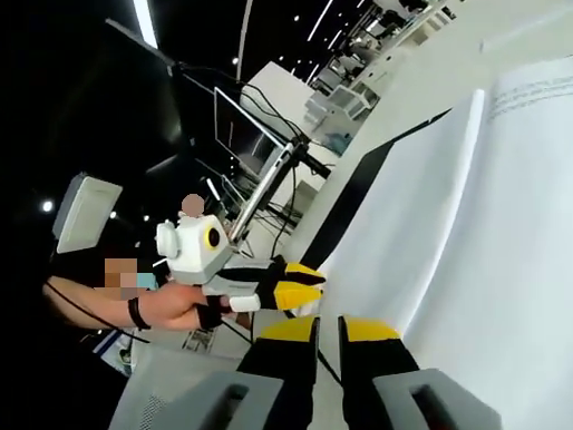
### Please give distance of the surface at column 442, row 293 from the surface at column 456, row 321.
0.9 inches.

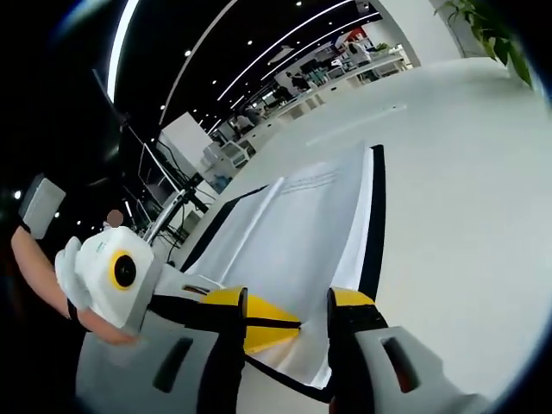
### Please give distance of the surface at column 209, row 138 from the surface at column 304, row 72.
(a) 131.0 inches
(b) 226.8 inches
a

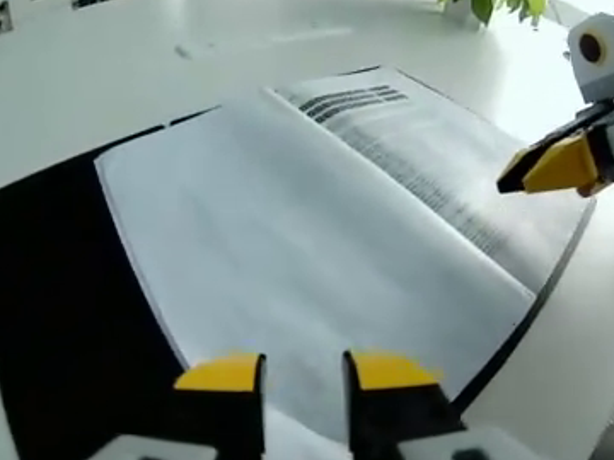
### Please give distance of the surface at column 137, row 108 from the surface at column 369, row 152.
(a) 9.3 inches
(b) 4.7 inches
a

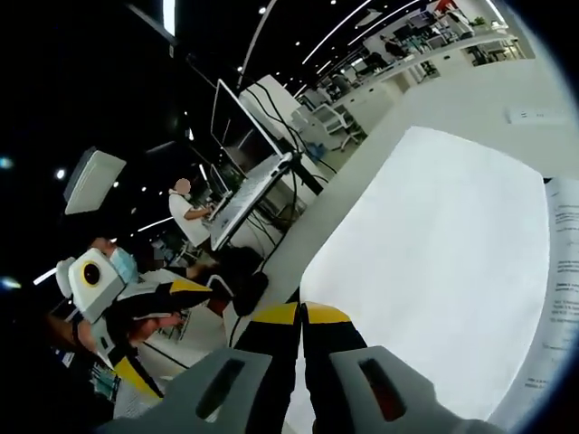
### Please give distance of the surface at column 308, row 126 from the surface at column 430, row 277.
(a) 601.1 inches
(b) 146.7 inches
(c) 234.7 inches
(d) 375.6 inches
b

